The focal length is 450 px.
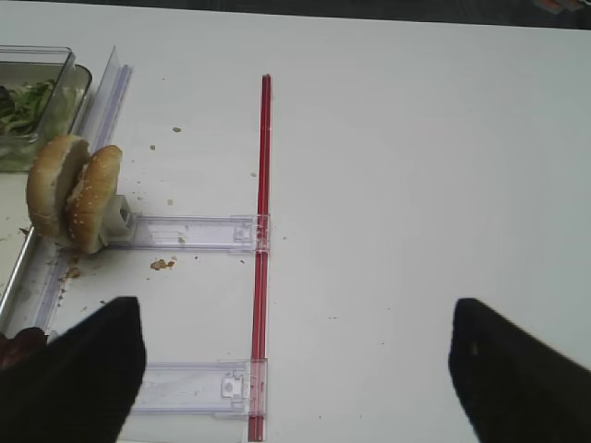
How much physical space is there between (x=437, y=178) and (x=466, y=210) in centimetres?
4.6

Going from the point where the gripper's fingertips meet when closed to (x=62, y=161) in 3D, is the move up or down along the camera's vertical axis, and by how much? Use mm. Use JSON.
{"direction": "up", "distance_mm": 66}

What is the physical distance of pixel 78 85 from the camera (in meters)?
0.472

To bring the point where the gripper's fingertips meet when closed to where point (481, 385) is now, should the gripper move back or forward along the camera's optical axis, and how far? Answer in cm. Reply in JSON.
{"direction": "back", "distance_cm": 1.7}

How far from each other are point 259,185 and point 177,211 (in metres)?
0.083

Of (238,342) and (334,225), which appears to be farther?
(334,225)

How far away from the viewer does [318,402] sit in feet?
1.068

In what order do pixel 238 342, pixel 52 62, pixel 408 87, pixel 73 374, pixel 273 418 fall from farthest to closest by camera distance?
pixel 408 87 → pixel 52 62 → pixel 238 342 → pixel 273 418 → pixel 73 374

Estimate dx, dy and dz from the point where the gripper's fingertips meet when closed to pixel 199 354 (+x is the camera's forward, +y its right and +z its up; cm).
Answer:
(22.0, -7.3, -7.7)

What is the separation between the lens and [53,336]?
33.9cm

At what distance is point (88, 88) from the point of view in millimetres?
475

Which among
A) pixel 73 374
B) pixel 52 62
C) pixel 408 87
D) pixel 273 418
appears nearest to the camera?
pixel 73 374

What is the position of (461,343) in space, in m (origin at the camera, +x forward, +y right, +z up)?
(0.112, 0.040, -0.034)

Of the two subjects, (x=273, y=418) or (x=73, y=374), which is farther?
(x=273, y=418)

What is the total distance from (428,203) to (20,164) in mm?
388

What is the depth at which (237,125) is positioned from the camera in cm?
49.4

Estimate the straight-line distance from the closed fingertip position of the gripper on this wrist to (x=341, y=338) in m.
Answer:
0.249

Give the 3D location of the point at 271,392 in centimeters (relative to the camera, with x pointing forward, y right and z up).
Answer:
(32.8, -1.9, -13.4)

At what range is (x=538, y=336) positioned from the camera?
14.56 inches

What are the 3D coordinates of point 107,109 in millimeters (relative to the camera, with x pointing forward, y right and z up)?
(492, -206, 107)

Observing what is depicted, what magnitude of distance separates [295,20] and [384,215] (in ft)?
1.128

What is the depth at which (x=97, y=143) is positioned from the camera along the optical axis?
46.0cm

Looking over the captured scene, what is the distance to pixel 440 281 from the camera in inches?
15.50

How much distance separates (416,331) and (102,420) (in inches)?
11.98

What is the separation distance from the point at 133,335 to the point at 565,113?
58.6 cm

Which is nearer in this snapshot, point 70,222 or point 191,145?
point 70,222

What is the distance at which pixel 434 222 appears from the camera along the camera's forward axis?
0.432m
